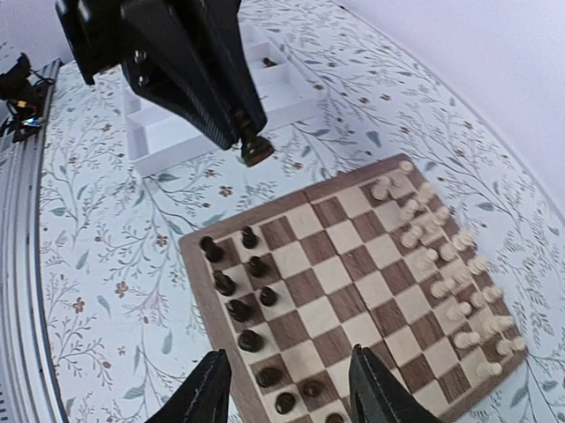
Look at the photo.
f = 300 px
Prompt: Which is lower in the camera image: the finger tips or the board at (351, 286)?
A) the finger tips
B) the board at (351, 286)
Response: A) the finger tips

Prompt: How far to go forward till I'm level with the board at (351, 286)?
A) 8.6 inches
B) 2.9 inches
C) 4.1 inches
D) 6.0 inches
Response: D) 6.0 inches

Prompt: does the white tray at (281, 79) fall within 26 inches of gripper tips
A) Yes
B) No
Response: A) Yes

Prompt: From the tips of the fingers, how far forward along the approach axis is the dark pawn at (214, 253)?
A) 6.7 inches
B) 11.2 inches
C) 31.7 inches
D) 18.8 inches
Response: A) 6.7 inches

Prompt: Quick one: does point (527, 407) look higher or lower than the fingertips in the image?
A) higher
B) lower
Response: B) lower

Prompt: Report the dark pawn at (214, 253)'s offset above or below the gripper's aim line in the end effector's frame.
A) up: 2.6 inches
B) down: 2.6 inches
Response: B) down: 2.6 inches

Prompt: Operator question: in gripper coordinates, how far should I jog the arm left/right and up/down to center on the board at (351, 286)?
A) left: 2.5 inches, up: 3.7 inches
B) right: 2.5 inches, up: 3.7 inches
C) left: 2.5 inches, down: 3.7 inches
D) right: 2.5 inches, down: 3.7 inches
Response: D) right: 2.5 inches, down: 3.7 inches

